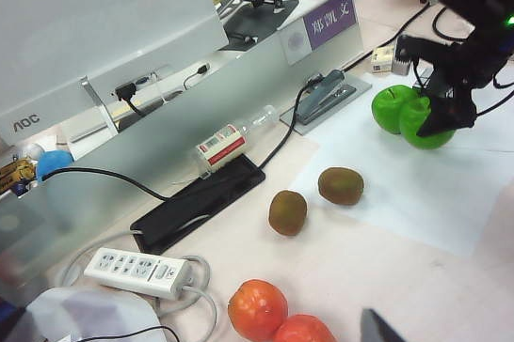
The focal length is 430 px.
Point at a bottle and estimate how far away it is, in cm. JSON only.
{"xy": [228, 144], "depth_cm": 82.4}
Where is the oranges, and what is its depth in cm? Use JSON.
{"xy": [256, 308], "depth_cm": 53.8}
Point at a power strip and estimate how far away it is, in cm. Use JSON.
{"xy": [136, 270], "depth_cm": 69.2}
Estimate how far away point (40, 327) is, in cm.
64.4
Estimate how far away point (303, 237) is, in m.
0.671
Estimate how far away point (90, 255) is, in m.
0.813
